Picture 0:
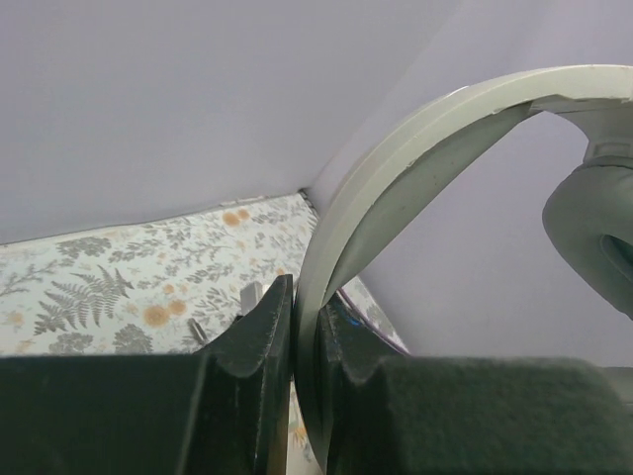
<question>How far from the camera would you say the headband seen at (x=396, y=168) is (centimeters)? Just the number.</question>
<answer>11.0</answer>
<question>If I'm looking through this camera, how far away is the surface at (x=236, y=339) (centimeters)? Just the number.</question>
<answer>8.7</answer>
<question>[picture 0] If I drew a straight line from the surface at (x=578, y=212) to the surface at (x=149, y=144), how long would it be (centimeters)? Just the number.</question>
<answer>60.6</answer>
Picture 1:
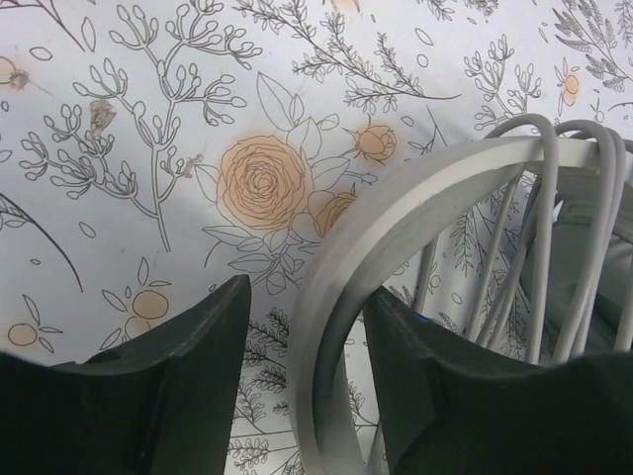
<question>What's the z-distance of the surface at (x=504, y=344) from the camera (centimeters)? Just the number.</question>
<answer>21.0</answer>
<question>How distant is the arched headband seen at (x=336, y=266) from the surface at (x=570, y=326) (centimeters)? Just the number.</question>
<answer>8.2</answer>
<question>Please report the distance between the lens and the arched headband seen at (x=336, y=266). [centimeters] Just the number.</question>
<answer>12.2</answer>
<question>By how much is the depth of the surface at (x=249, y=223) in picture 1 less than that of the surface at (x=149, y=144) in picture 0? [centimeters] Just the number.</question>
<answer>45.7</answer>
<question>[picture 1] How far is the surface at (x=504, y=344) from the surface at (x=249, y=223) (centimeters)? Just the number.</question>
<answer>15.5</answer>
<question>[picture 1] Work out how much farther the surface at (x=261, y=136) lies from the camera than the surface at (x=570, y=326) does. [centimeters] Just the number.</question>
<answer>3.1</answer>
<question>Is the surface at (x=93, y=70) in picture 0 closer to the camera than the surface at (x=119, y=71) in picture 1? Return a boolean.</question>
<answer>false</answer>
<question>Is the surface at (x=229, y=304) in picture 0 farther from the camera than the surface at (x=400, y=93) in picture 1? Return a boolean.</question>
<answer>true</answer>
